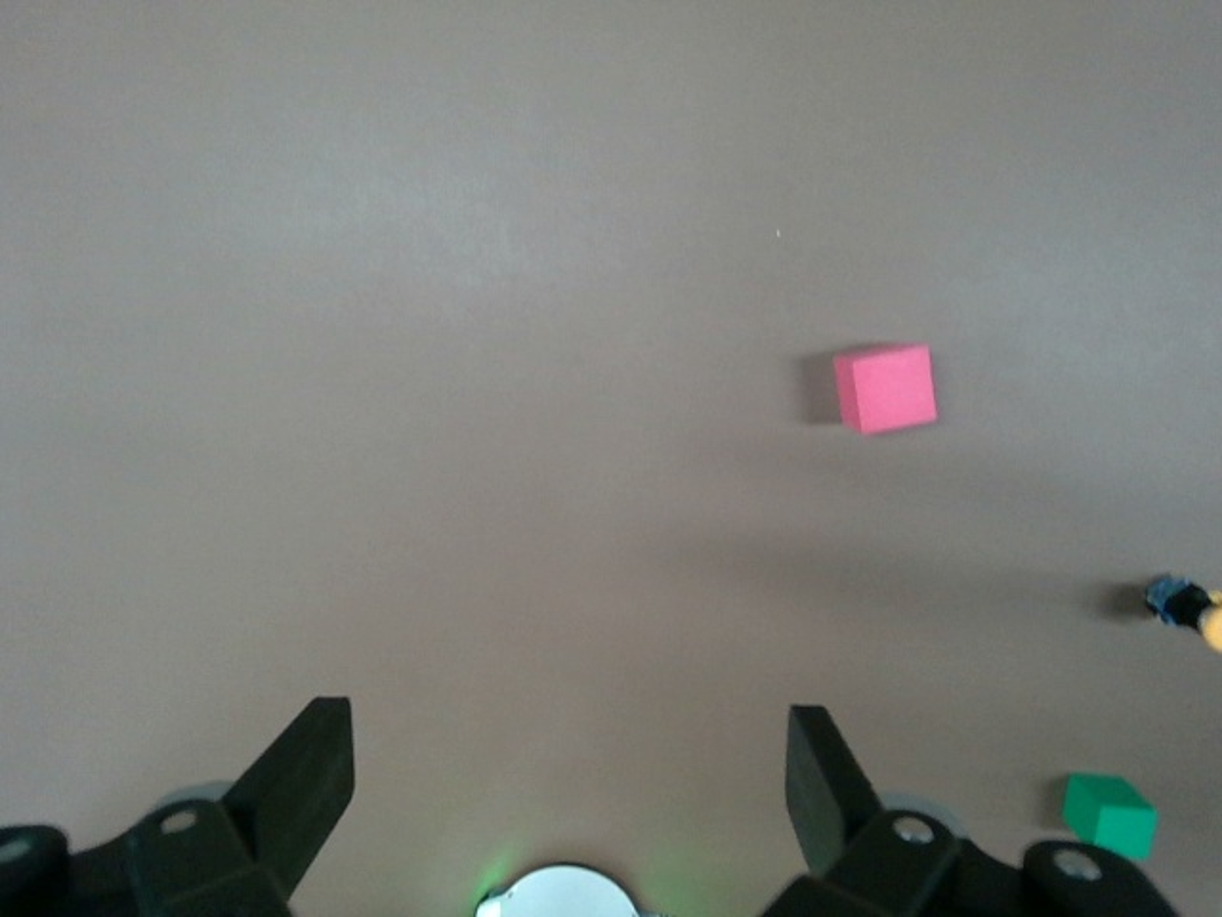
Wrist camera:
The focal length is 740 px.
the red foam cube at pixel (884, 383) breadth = 7.2 centimeters
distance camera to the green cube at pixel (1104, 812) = 64.9 centimeters
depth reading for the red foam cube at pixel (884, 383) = 57.7 centimeters
